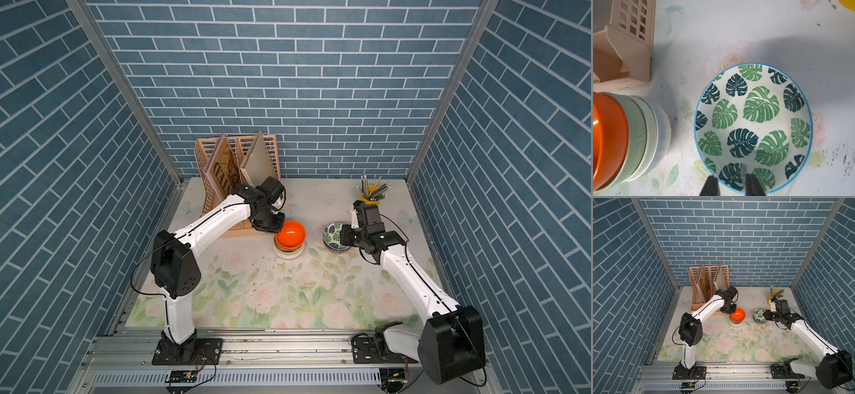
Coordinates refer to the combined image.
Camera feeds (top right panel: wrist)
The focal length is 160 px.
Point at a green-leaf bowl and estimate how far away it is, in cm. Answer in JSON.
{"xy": [753, 120], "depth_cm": 21.4}
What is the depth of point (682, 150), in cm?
28.1
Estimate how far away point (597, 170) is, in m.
0.151
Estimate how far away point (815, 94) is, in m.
0.230
